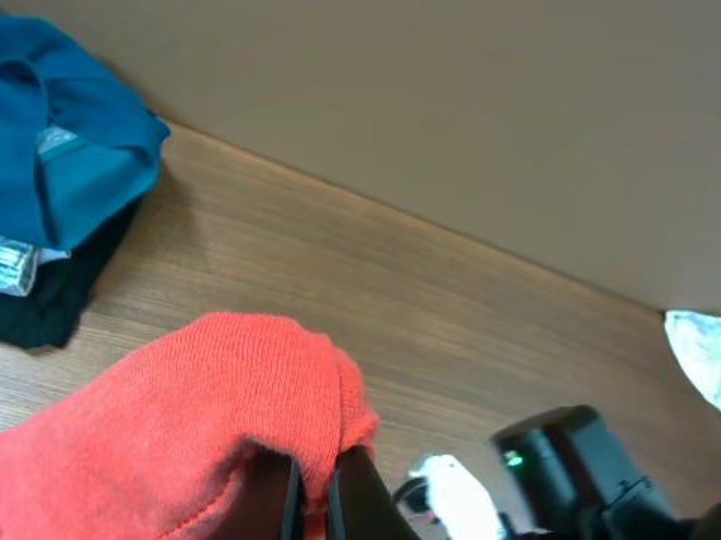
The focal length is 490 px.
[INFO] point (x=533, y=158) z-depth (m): 0.55
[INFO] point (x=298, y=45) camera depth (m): 0.45
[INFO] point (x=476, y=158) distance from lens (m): 0.55
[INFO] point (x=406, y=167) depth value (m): 0.58
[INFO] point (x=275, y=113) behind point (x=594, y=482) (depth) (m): 0.24
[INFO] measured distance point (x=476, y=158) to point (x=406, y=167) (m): 0.08
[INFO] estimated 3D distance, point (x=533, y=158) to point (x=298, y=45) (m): 0.28
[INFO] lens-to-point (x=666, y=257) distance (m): 0.66
